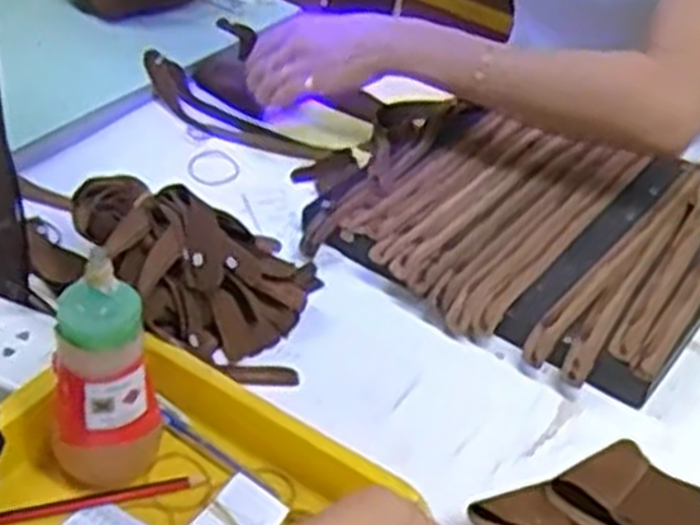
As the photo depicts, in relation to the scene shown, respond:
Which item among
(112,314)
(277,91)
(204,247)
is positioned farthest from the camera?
(277,91)

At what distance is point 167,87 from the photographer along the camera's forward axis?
36.29 inches

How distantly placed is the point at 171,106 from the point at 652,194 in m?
0.43

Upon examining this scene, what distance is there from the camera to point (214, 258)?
67.2cm

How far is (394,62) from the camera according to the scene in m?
0.81

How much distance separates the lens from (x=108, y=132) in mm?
864

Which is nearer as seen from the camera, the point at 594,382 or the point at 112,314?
the point at 112,314

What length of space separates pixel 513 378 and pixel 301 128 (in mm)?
356

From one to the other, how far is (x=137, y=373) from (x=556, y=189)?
1.394 ft

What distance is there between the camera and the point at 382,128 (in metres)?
0.91

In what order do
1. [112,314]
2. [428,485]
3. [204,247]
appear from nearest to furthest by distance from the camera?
[112,314] < [428,485] < [204,247]

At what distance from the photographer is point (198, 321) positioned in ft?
2.21

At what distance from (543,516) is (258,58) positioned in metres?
0.46

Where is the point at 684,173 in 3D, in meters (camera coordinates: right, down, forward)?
(0.287, -0.076, 0.871)

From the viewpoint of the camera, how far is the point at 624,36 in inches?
35.32

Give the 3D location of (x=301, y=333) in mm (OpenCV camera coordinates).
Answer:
(-34, 50, 701)

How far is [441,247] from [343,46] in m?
0.18

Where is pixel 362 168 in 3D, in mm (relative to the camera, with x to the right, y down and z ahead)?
(10, -78, 841)

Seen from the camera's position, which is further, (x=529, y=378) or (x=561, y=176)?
(x=561, y=176)

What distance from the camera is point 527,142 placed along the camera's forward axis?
2.929 ft

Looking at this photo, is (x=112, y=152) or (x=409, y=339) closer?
(x=409, y=339)

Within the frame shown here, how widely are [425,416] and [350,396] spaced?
52mm

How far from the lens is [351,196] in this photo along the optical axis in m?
0.80
